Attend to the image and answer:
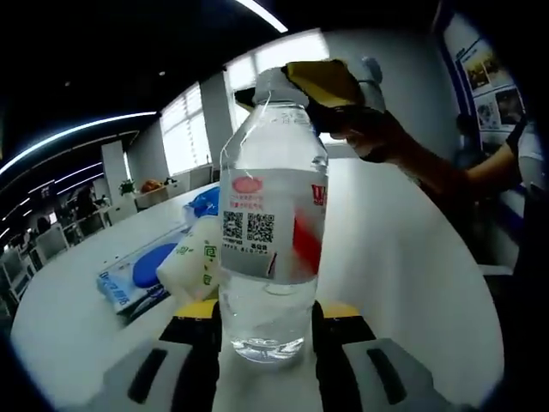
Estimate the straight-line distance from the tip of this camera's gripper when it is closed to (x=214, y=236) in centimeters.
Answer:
8.1

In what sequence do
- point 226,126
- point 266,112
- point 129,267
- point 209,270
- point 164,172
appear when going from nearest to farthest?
point 266,112, point 209,270, point 129,267, point 226,126, point 164,172

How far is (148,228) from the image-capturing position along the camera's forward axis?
1.485ft

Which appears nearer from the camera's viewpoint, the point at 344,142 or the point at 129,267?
the point at 129,267

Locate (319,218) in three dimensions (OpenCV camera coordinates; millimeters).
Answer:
(22, 1, 82)

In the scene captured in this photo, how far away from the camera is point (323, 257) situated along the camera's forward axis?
21.4 cm

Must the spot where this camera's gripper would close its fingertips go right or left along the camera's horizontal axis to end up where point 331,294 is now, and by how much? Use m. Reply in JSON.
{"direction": "right", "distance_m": 0.058}

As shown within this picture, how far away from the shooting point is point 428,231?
0.20 meters

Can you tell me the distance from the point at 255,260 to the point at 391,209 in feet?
1.11

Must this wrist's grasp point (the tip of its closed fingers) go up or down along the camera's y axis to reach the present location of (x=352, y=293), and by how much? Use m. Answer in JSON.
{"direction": "down", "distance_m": 0.022}

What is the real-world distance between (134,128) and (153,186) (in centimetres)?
269.4

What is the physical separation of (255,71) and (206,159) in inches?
71.55

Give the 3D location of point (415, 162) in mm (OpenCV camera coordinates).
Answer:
(198, -75, 185)

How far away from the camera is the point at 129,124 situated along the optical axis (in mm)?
3141

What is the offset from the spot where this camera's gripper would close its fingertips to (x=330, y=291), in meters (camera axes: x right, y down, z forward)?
(0.058, 0.021, 0.033)

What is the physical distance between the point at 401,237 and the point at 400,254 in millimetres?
47

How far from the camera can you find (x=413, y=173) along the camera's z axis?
20.1 cm

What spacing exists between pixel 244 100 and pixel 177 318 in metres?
0.14

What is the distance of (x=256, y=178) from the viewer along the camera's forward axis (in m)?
0.07

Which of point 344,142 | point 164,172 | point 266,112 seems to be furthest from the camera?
point 164,172

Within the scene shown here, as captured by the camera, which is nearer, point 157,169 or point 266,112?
point 266,112

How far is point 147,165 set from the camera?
409.8cm

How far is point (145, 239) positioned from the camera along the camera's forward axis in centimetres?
36.6

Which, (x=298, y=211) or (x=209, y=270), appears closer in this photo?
(x=298, y=211)

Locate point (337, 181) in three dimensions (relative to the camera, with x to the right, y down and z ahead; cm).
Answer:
(23.6, -12.7, 62.3)

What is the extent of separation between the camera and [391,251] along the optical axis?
7.52 inches

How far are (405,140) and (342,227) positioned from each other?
0.17 m
